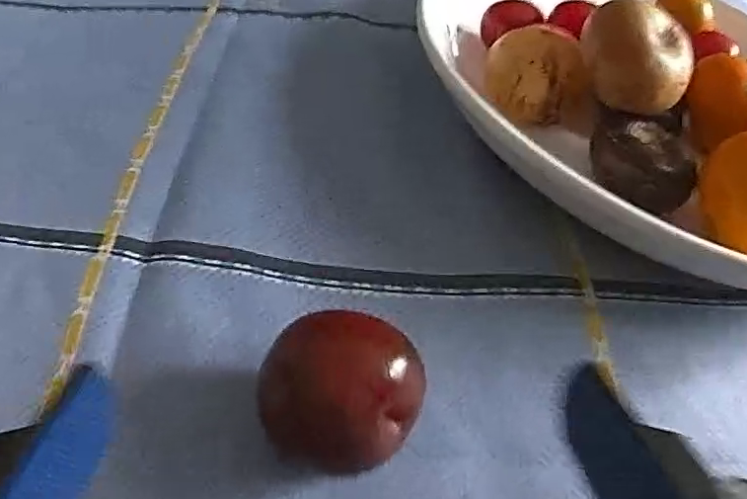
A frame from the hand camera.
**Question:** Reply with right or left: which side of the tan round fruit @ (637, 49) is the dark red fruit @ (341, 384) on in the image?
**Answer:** Left

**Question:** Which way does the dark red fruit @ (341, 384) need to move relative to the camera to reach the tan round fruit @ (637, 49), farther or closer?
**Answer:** Farther

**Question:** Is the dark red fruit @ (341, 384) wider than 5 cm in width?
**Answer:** Nope

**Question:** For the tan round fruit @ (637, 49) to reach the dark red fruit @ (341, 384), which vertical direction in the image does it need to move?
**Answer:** Down

